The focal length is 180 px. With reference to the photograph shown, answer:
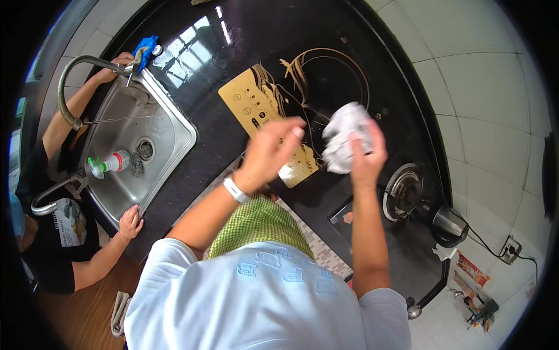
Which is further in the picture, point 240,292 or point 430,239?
point 430,239

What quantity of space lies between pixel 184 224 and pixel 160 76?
384 mm

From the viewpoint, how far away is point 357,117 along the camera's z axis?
11.75 inches

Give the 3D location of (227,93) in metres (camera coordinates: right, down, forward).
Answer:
(-0.123, -0.182, 0.348)

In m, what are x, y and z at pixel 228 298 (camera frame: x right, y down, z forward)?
(-0.064, 0.141, 0.167)

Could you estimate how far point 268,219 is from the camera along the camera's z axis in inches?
22.30

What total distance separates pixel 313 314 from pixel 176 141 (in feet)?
1.538

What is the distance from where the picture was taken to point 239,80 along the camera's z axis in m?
0.342

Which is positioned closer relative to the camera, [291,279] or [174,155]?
[291,279]

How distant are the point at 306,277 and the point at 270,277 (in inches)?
2.25

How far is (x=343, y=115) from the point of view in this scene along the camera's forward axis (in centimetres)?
31.7

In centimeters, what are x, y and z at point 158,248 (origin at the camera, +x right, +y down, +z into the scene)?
(-20.7, 11.7, 22.7)

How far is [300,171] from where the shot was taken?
1.377 ft

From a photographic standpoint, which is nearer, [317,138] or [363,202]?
[363,202]

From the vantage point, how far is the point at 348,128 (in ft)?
1.005

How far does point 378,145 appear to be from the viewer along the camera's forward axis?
290 millimetres

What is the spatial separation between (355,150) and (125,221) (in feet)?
2.182

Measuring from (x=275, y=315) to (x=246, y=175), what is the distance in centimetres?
21.2

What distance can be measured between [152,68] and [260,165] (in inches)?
16.62

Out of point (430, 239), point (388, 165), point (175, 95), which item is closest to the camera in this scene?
point (175, 95)

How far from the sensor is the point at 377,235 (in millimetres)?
308

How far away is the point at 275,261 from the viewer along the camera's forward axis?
0.257 meters

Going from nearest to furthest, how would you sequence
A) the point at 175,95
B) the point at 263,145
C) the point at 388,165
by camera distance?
the point at 263,145 < the point at 175,95 < the point at 388,165
